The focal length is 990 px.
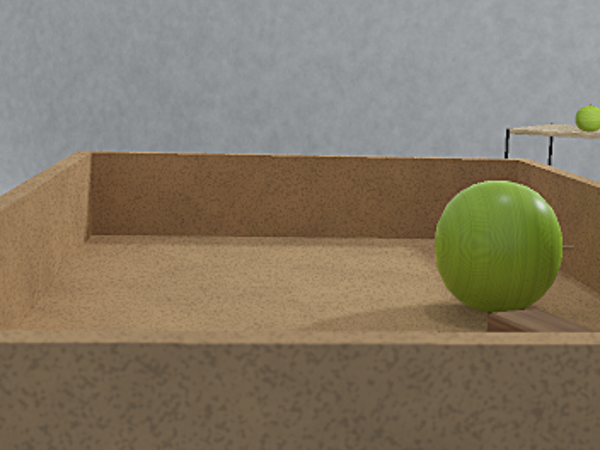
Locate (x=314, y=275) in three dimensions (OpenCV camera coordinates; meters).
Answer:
(0.011, 0.037, 0.722)

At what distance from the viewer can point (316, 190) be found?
872 millimetres

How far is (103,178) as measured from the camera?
858 mm

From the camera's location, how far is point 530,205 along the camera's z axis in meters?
0.59

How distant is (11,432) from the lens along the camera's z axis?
28.4 centimetres

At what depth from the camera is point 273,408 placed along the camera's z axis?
28.8cm

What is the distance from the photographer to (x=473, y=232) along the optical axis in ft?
1.92

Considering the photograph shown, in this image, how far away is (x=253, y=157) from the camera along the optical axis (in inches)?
34.02

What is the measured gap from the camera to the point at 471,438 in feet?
0.96

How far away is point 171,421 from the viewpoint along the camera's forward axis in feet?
0.94
